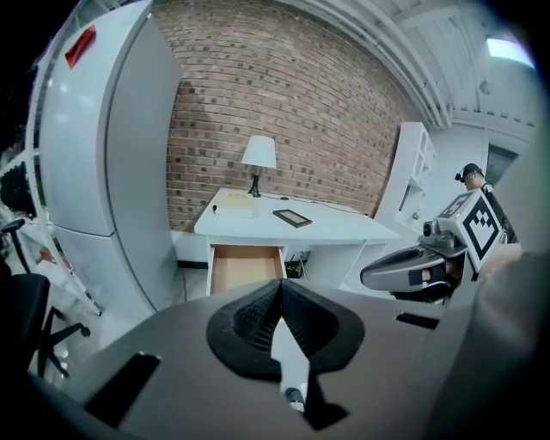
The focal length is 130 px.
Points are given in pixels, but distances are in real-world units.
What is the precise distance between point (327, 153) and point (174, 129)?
3.711 ft

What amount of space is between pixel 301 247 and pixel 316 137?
94.9cm

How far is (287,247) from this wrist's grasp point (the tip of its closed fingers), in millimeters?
435

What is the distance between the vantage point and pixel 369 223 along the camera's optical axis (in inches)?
33.47

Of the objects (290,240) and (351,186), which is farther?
(351,186)

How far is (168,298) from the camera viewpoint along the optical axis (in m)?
0.670

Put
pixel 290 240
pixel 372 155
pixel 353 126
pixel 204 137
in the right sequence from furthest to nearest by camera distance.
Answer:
pixel 372 155
pixel 353 126
pixel 204 137
pixel 290 240

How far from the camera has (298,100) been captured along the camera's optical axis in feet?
2.398

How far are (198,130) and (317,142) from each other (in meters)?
0.850

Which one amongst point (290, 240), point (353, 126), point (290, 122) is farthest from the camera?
point (353, 126)

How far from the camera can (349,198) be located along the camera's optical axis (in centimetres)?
123.7

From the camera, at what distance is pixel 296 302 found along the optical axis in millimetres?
81

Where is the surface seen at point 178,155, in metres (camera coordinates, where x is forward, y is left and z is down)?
(0.675, 0.650, -0.411)

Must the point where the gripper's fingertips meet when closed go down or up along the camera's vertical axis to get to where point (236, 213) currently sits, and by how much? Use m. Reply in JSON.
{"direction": "up", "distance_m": 0.074}

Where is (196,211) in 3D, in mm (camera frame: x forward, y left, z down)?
(866, 604, -53)

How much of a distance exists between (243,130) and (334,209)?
87.6 cm

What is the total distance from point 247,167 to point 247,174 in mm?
48

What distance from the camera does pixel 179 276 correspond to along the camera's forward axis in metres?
0.881

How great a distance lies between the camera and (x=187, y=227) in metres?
0.891

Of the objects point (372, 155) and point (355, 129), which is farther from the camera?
point (372, 155)

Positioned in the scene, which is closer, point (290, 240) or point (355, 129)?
point (290, 240)

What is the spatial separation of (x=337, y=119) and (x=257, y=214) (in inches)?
40.71

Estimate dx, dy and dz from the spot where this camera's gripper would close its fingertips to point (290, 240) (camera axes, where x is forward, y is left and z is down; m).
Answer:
(0.340, -0.034, 0.021)

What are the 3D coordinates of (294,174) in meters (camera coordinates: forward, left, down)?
(0.970, -0.125, -0.349)

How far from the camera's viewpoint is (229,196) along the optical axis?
0.550 meters

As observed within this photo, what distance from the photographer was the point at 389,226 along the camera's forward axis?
1.224 metres

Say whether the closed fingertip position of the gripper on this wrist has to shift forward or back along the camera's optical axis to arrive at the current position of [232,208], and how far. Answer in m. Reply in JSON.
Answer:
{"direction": "forward", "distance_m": 0.350}
